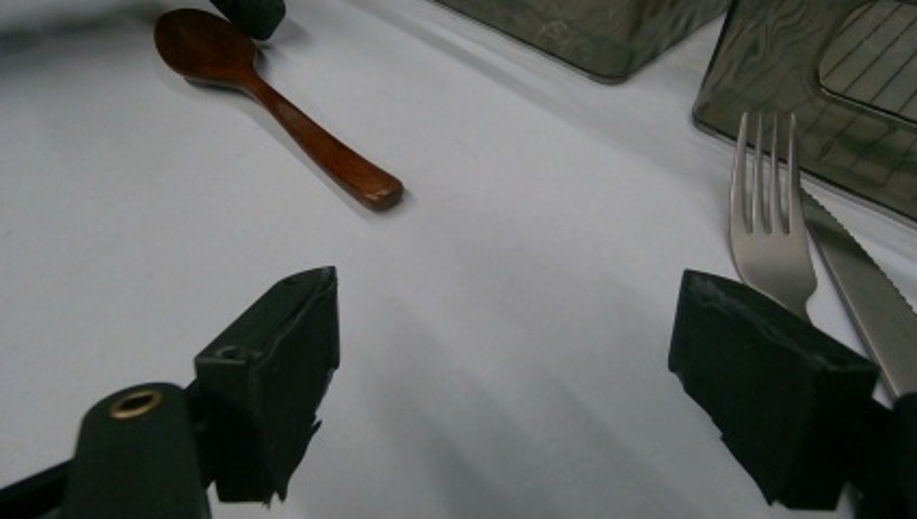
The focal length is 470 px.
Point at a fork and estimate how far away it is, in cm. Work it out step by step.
Location: (773, 258)
Edges: (732, 223), (801, 214)
Apparent size = √((801 − 732)² + (223 − 214)²) = 70 px
Physical size ≈ 2.4 cm
Depth = focal length × physical size / apparent size = 470 × 2.4 / 70 = 16.1 cm
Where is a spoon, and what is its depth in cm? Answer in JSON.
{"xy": [204, 48], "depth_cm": 23.3}
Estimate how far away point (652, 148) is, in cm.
18.4
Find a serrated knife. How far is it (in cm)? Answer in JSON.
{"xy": [881, 310], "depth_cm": 13.4}
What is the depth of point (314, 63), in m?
0.241
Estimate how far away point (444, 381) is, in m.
0.132
